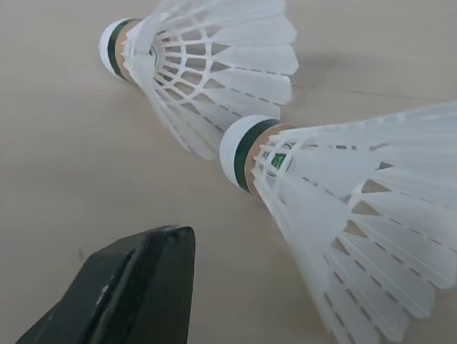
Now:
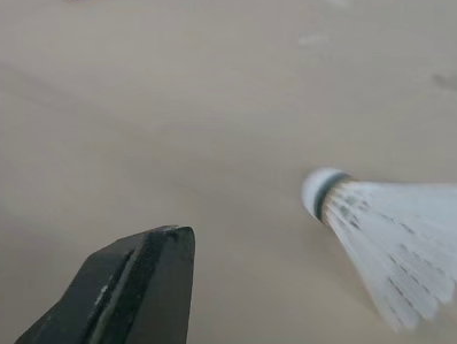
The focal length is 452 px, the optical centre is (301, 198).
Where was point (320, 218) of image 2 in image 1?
moved
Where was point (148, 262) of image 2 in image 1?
on the gripper
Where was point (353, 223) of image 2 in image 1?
moved
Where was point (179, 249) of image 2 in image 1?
on the gripper
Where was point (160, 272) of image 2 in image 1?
on the gripper
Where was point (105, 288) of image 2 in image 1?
on the gripper
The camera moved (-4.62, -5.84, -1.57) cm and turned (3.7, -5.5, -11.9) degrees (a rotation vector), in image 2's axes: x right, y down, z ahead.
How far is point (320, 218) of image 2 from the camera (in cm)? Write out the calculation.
Same point in image 1: it moved, so can't triangulate
Depth ≈ 20.7 cm
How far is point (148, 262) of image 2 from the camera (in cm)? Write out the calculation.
Same point in image 1: it moves with the camera, so can't triangulate
Depth ≈ 7.3 cm
